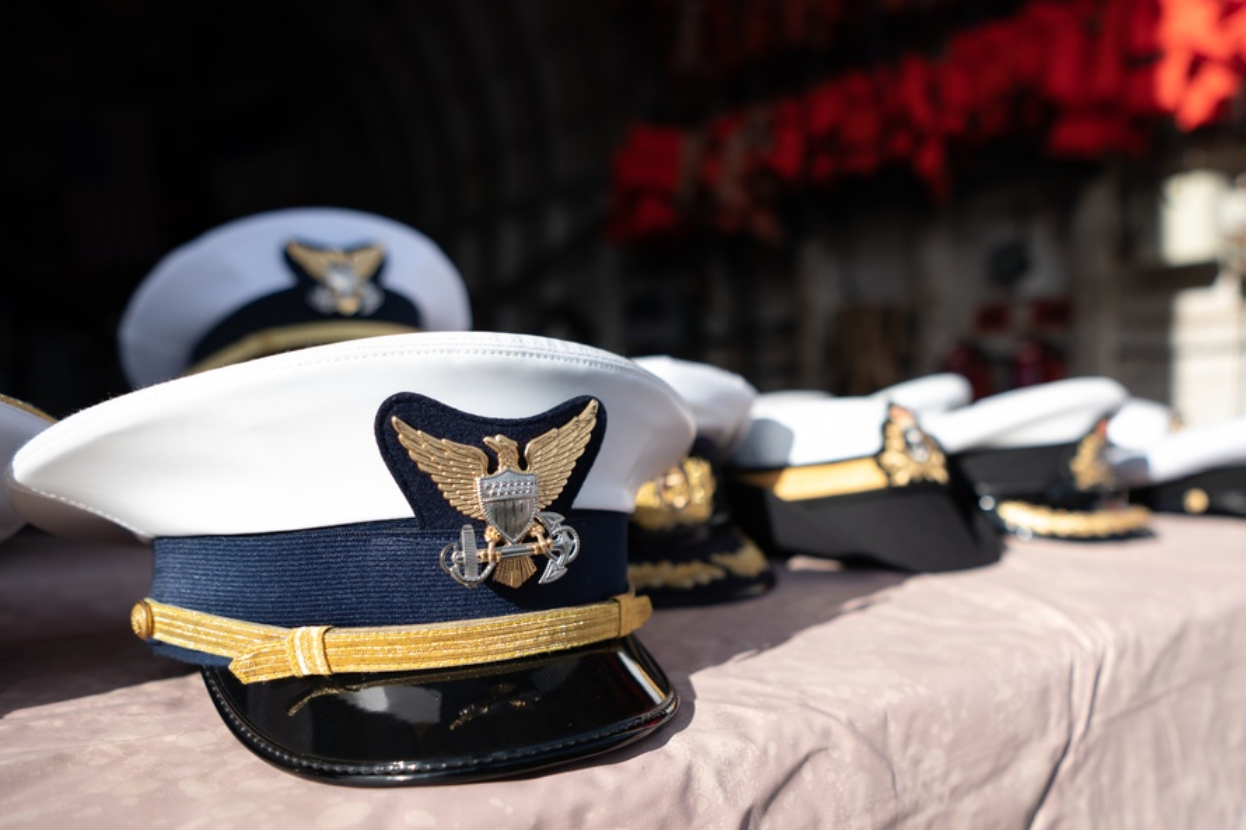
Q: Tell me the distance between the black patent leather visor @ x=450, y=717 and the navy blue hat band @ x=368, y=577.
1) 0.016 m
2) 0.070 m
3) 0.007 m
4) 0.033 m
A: 2)
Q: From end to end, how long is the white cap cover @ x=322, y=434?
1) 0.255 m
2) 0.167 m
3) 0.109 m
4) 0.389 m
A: 1)
